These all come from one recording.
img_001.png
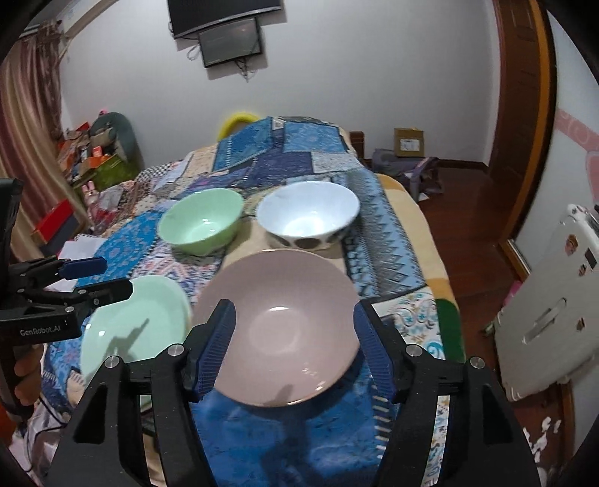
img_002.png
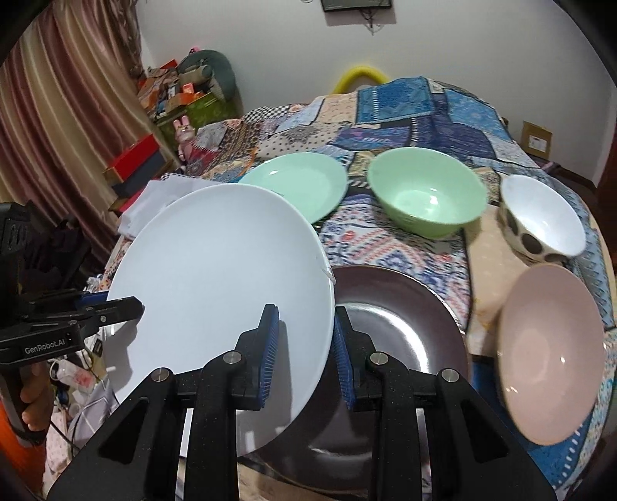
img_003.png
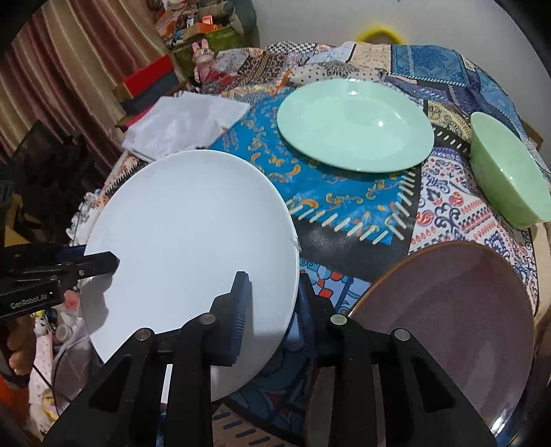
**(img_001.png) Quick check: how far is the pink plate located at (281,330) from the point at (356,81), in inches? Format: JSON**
{"answer_in": 63.3}

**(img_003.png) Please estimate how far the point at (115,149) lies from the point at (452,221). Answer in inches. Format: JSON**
{"answer_in": 66.4}

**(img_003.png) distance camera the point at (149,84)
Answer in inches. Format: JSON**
{"answer_in": 25.3}

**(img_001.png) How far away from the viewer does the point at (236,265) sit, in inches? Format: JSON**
{"answer_in": 9.6}

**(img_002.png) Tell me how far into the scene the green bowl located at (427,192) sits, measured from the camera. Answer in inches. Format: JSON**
{"answer_in": 10.8}

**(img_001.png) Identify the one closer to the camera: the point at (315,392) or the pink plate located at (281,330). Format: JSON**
{"answer": "point at (315,392)"}

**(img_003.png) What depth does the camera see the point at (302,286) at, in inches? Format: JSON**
{"answer_in": 4.2}

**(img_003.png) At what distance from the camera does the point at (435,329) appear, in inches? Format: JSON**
{"answer_in": 3.5}

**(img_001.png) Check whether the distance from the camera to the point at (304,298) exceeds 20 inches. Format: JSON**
{"answer": false}

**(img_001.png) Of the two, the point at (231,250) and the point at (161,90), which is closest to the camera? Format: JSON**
{"answer": "point at (231,250)"}

